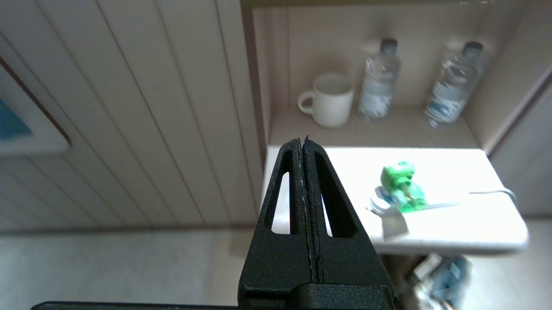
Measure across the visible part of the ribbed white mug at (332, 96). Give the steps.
Real size ≈ 12.2 cm
Endpoints: (314, 120), (348, 77)
Apparent size = √((348 − 314)² + (120 − 77)²) = 55 px
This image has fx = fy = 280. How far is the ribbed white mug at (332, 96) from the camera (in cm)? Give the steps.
Distance = focal length × real size / apparent size = 280 × 12.2 / 55 = 62.1 cm
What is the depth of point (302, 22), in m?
0.56
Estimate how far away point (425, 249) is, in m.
0.49
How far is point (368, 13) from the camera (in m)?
0.54
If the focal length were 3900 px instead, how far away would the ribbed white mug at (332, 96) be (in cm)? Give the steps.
Distance = focal length × real size / apparent size = 3900 × 12.2 / 55 = 865.1 cm
